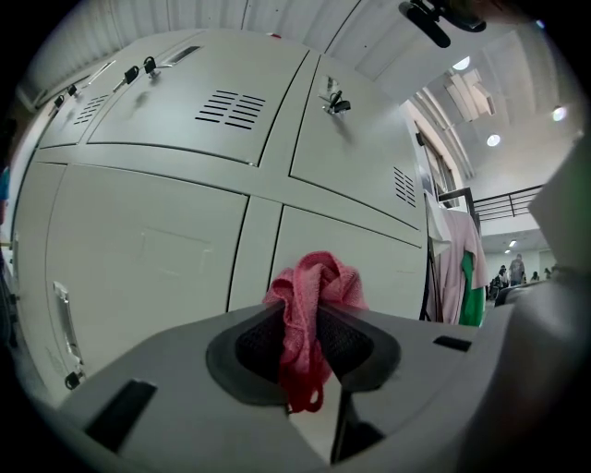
Q: I want the one farther from the camera, pixel (234, 174) or pixel (316, 189). Tell me briefly.
A: Pixel (316, 189), I'd say.
Q: Checking: how far is pixel (311, 256) from my camera right now, in metres? Answer in a sentence.
A: I'd say 0.11 m.
Q: For this image, determine the depth of pixel (371, 224). (Unit: metres) Answer in a sentence.
A: Pixel (371, 224) sits about 0.17 m away.
Q: How far back from the lens is pixel (195, 200), in metres? Tell me briefly.
A: 0.10 m.
Q: Along the viewing direction, how far away is pixel (283, 159), in metres? Tell me briefly.
A: Estimated at 0.13 m.
Q: does pixel (378, 190) exceed 0.11 m in distance from the camera
A: Yes
Q: For the log: distance between pixel (311, 256) and pixel (234, 174), in metres? Tell me briefly.
A: Around 0.10 m.
